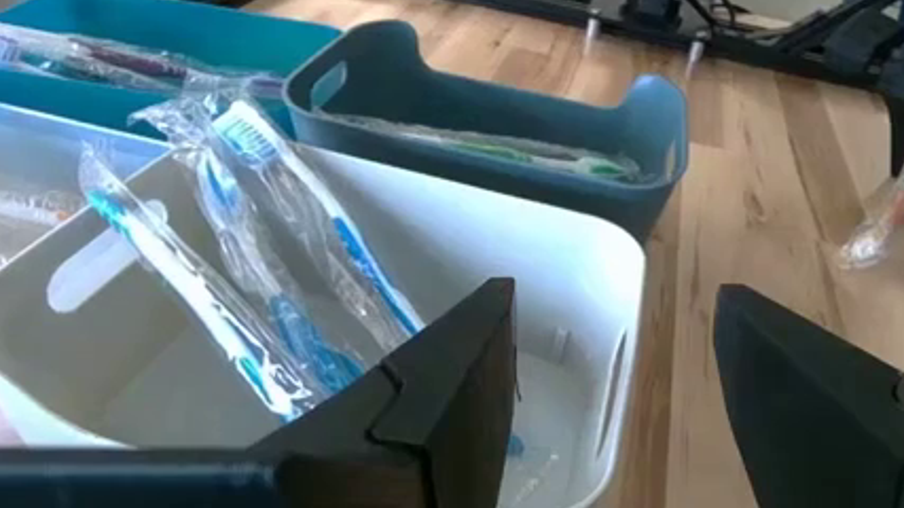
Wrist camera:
Give me the fingertip distance to the white bin at x=562, y=267. Report lengths in cm. Leave out the unit. -> 19
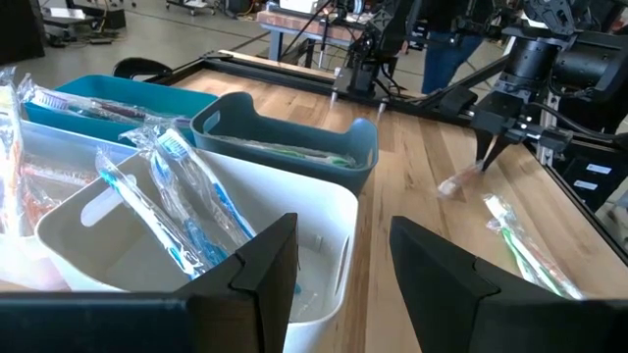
Give me the fingertip distance to the white bin at x=329, y=212. Report lengths in cm. Leave out the unit. -> 18
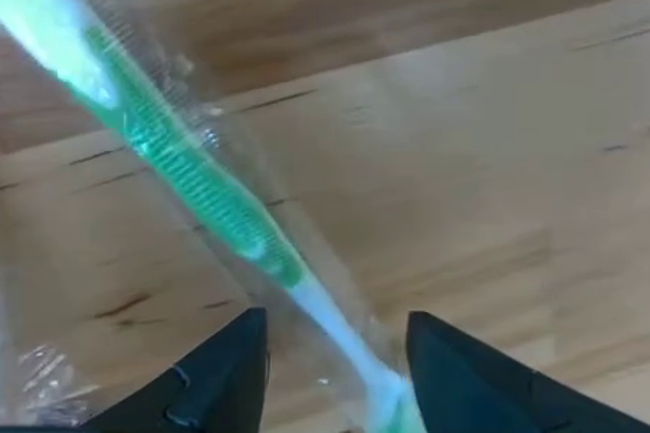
Give me the fingertip distance to the green toothbrush at x=204, y=192. Report lengths in cm. Leave out the unit. -> 4
